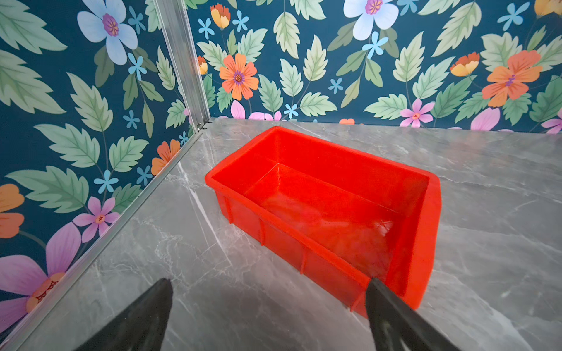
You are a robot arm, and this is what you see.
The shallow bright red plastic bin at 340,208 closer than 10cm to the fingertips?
no
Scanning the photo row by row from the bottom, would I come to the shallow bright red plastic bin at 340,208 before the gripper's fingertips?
no
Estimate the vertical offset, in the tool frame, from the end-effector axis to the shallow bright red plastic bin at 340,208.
5.3cm down
